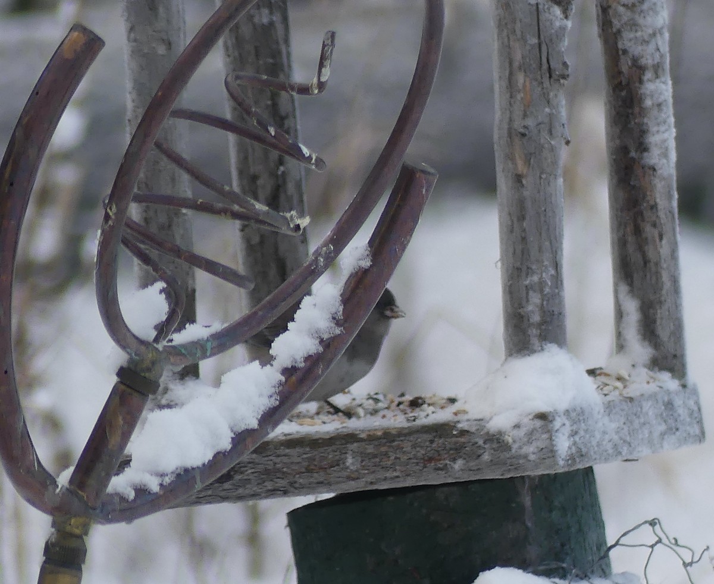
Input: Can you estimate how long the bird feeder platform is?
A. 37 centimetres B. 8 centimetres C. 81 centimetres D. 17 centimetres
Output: A
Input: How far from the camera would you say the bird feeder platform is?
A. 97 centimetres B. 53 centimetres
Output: A
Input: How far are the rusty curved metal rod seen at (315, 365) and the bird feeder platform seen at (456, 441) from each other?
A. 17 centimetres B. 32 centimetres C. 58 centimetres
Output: A
